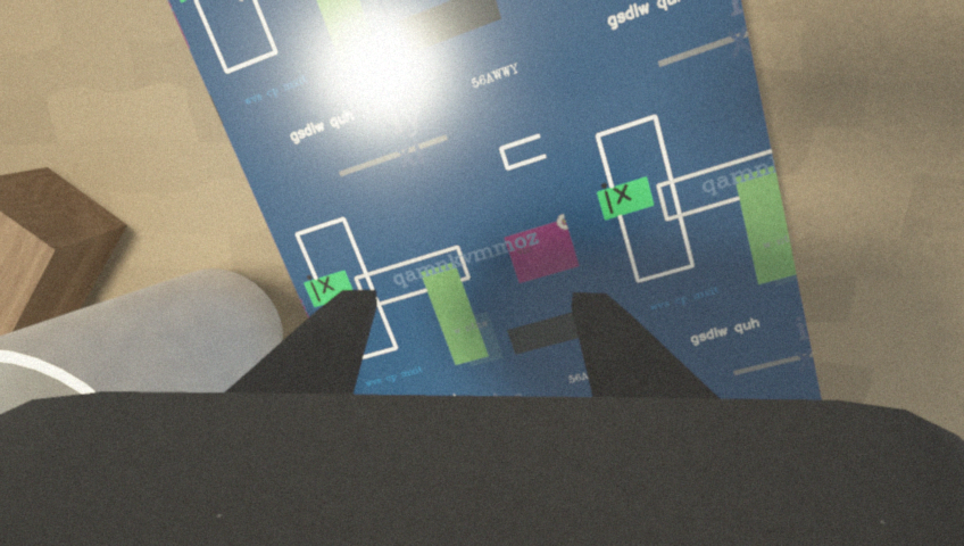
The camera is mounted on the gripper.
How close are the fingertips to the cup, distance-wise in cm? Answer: 9.5 centimeters.
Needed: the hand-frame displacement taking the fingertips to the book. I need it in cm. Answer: 1.3 centimeters to the right, then 0.1 centimeters up, then 7.1 centimeters forward.
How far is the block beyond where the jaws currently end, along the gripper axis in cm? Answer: 6.0 centimeters.
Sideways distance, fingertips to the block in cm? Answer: 14.0 centimeters to the left.
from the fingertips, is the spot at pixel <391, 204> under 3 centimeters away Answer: No.
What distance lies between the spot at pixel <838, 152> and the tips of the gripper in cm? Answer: 14.1 centimeters.
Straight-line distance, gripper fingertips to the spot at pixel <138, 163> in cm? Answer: 16.0 centimeters.
